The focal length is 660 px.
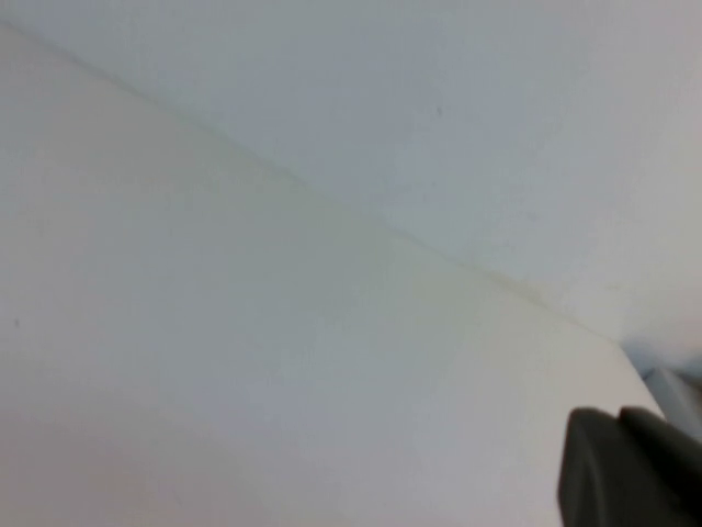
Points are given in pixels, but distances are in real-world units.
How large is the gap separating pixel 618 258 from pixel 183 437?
20.44 inches

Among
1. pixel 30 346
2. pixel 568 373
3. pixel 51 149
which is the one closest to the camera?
pixel 30 346

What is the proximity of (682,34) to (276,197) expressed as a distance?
0.36 meters

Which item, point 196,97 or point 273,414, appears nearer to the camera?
point 273,414

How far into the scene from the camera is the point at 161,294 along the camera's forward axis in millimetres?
365

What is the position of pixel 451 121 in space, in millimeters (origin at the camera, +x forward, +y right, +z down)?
(575, 88, -135)

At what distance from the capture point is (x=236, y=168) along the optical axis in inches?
20.61

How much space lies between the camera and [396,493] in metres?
0.35

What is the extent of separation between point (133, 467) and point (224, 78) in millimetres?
358

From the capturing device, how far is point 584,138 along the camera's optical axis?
597 mm

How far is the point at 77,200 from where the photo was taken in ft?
1.26

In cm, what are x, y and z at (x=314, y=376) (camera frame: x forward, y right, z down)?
(38.9, -2.0, 5.7)

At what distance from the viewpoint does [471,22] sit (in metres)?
0.53

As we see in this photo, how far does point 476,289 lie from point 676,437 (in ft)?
1.72

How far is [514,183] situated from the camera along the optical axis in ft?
2.02

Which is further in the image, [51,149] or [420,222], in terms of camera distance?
[420,222]

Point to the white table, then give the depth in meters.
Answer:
[219, 329], 0.371 meters

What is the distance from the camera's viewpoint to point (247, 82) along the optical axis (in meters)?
0.55
